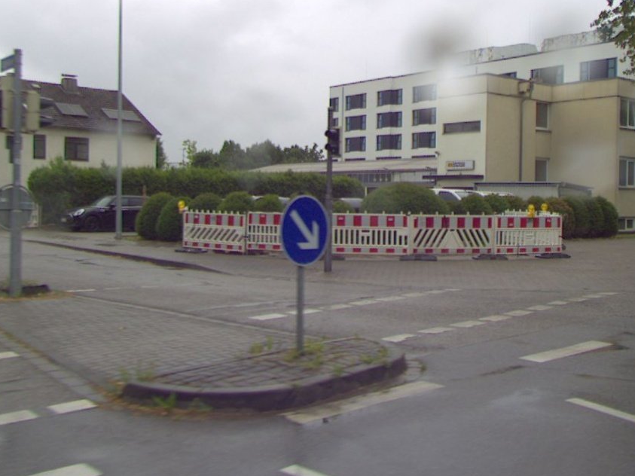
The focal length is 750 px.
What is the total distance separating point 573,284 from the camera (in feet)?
45.0

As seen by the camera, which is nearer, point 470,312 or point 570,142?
point 470,312

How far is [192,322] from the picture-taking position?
8934 mm

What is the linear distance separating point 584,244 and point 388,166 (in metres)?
49.2

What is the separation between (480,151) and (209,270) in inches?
873

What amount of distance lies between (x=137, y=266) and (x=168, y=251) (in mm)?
2912

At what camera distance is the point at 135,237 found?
78.9 ft

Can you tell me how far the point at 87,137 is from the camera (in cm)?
5615

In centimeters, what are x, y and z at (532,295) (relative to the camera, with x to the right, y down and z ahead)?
(344, 88, 1194)

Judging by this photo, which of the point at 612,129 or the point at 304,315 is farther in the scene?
the point at 612,129

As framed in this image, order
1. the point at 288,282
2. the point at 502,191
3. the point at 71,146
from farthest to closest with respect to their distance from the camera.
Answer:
the point at 71,146, the point at 502,191, the point at 288,282

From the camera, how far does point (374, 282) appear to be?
45.5 ft

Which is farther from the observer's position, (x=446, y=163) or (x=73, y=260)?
(x=446, y=163)

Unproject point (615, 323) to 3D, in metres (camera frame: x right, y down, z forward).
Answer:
(3.68, 1.01, 9.26)

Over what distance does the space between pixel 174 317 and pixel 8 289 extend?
335cm

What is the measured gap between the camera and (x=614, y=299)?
38.3 feet

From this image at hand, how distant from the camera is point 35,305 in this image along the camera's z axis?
9897mm

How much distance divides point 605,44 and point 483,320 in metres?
77.3

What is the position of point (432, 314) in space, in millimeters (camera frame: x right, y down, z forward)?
(1522, 961, 9912)

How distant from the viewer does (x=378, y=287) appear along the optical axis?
42.2 ft

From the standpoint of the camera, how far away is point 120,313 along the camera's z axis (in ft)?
30.8

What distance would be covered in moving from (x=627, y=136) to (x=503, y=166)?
6.10 metres

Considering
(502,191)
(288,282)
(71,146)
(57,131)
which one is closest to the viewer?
(288,282)
